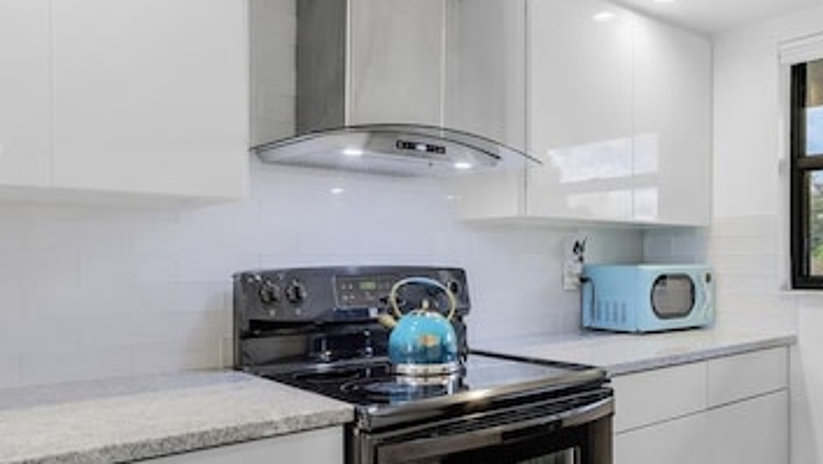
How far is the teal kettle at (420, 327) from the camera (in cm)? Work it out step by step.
Opposite edges: (417, 276), (417, 382)
Actual span ≈ 27.2 cm
Apparent span = 382 - 276 = 106 px
Focal length ≈ 720 px
Distance from the camera = focal length × actual span / apparent span = 720 × 27.2 / 106 = 184.8 cm
